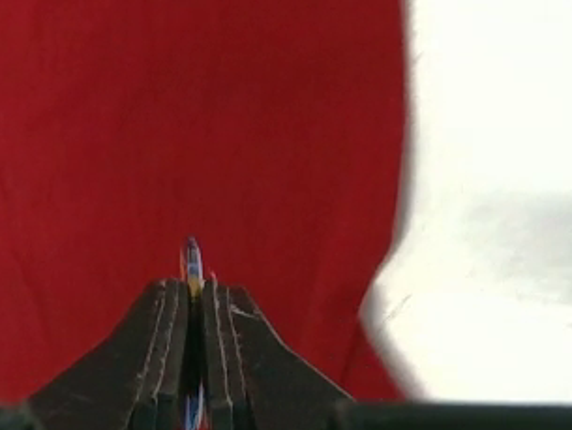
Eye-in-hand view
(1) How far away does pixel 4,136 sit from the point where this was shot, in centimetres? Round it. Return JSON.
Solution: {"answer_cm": 42}
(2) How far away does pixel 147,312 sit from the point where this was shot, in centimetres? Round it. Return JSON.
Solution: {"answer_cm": 12}
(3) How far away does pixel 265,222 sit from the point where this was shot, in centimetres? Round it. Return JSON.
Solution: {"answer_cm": 33}
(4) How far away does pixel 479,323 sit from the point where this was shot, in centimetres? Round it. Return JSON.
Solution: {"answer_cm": 30}
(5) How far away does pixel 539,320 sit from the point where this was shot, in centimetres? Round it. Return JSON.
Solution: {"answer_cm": 29}
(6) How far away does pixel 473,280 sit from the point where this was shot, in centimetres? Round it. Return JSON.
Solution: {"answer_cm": 30}
